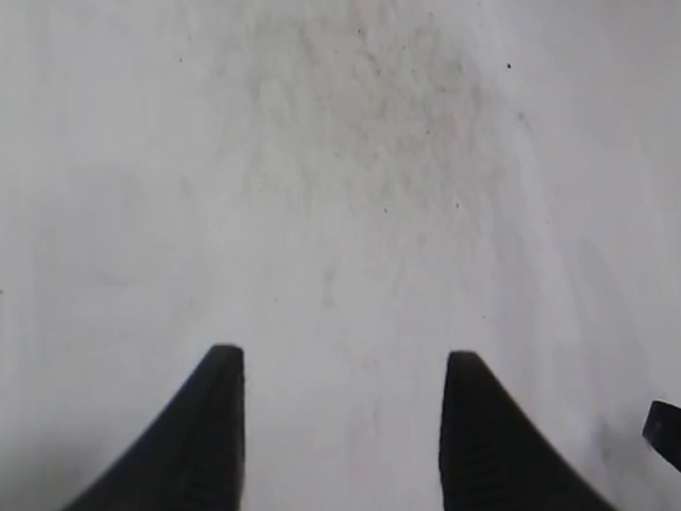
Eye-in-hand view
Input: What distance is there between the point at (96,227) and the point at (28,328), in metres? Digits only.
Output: 0.031
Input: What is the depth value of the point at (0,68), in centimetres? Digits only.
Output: 16.4
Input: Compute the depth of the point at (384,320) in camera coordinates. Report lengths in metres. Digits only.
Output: 0.244
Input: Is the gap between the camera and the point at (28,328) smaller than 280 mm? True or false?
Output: True
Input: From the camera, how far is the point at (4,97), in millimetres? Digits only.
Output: 163
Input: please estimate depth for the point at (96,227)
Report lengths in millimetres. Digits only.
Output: 170
